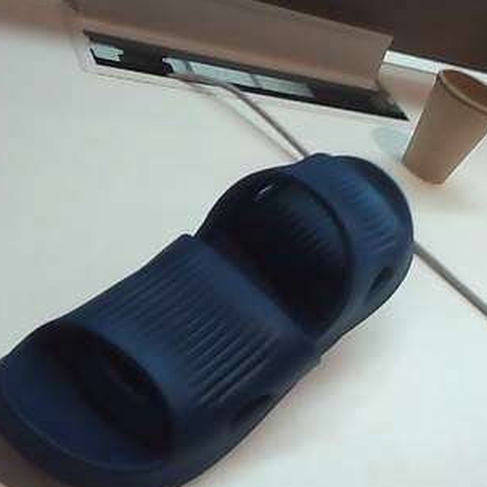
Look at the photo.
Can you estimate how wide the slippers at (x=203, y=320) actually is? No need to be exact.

The true width of the slippers at (x=203, y=320) is 0.11 m.

